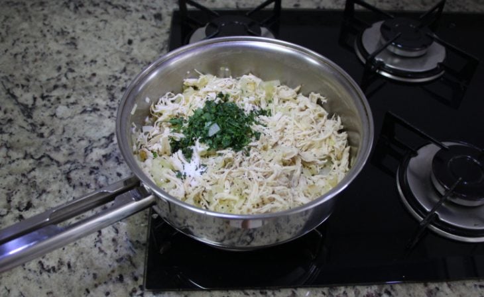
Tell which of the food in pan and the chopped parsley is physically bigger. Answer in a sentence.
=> Judging true size, the larger of the chopped parsley and the food in pan is the food in pan.
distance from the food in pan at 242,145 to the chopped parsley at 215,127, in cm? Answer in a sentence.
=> The real-world distance between the food in pan at 242,145 and the chopped parsley at 215,127 is approximately 3.2 cm.
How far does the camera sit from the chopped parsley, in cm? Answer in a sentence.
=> From the viewpoint of this photo, the chopped parsley is 63.2 cm away.
